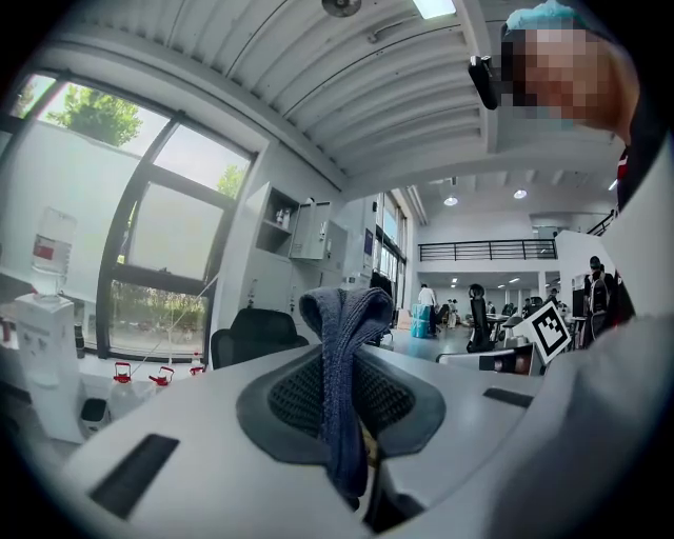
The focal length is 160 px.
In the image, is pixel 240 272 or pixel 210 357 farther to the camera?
pixel 210 357

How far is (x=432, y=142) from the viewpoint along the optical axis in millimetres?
1405

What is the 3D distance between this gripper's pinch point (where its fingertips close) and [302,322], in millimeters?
1145

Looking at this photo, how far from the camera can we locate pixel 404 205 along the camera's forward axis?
19.464ft

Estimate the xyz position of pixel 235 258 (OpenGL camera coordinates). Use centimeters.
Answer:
(-69.1, 6.1, -100.3)

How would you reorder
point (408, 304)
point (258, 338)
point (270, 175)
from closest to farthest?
1. point (258, 338)
2. point (270, 175)
3. point (408, 304)

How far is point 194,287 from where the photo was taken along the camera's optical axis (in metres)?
1.112

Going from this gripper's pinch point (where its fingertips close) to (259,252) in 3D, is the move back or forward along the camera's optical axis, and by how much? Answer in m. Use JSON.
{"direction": "forward", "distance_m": 0.796}

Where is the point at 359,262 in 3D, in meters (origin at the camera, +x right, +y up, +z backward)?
(0.419, 0.080, -2.749)

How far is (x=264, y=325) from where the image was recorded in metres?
0.806

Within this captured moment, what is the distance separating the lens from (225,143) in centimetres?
126.0

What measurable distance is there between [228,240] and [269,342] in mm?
1027

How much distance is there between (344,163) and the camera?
2.029 metres

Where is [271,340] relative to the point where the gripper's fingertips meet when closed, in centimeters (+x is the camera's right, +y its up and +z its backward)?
(-36.6, -35.6, -70.3)

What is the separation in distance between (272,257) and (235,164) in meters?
1.345

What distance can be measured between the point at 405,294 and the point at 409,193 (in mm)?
3988

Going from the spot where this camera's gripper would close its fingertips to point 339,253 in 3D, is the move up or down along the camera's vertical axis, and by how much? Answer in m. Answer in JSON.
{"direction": "up", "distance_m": 0.190}

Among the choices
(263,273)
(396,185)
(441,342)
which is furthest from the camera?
(441,342)

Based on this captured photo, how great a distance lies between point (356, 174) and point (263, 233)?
1.799 metres

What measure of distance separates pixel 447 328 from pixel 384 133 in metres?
6.906

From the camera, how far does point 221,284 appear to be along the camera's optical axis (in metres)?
1.138

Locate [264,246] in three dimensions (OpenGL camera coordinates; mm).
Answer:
(-547, 159, -1178)

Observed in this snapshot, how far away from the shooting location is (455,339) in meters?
3.844

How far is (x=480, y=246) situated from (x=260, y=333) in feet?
27.222

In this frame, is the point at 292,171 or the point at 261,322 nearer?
the point at 261,322

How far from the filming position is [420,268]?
23.249ft

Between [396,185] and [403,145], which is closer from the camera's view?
[403,145]
